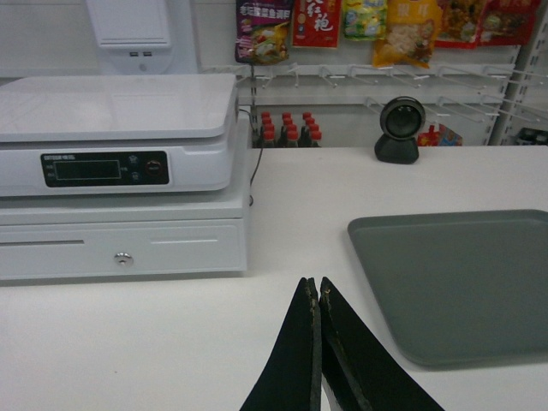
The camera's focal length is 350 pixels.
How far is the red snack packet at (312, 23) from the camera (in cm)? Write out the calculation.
True size ≈ 13.7 cm
Edge pixels: (293, 23), (339, 23)
Apparent size = 339 - 293 = 46 px
Depth = focal length * true size / apparent size = 350 * 13.7 / 46 = 104.2 cm
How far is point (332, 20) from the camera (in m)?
1.02
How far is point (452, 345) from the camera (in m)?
0.35
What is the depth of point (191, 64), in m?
0.65
